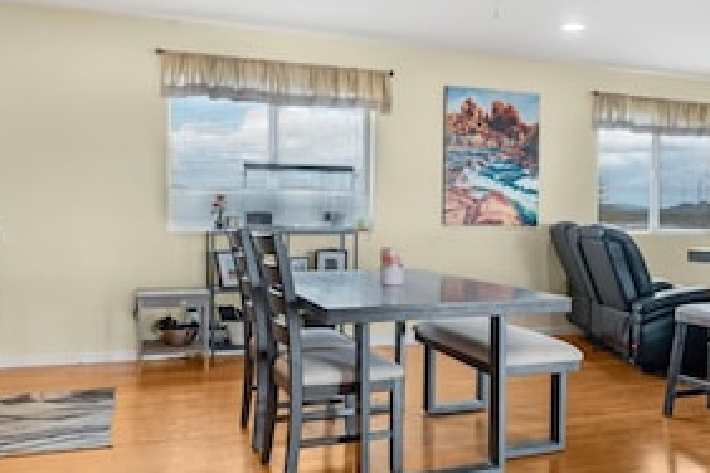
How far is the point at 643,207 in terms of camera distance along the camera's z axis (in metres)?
7.15

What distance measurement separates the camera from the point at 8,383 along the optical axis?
5.22 m

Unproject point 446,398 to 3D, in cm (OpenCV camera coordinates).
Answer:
(54, 92, 451)

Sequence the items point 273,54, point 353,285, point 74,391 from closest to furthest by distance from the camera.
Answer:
point 353,285
point 74,391
point 273,54

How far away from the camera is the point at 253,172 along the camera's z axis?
6.11 metres

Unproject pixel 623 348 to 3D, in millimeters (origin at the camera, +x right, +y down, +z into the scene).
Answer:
(1910, 799, 5410)

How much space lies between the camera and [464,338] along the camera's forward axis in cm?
363

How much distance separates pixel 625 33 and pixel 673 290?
1.91 meters

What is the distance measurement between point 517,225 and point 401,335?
10.0 ft

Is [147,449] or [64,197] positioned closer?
[147,449]

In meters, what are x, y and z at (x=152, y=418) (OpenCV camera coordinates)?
(-1.00, 0.93, 4.30)

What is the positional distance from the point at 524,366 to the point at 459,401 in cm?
115

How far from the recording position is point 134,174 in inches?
231

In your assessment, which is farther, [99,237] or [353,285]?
[99,237]

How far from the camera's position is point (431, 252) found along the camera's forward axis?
647 cm

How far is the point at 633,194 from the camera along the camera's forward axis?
7.11 metres

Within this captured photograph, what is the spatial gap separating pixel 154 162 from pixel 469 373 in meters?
2.67

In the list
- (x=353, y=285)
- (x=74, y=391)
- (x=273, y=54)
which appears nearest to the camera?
(x=353, y=285)

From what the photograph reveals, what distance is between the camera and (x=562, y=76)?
6.75 metres

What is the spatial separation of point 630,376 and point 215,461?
2912mm

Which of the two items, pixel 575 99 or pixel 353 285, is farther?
pixel 575 99

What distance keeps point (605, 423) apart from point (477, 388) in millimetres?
801

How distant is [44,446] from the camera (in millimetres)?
3886
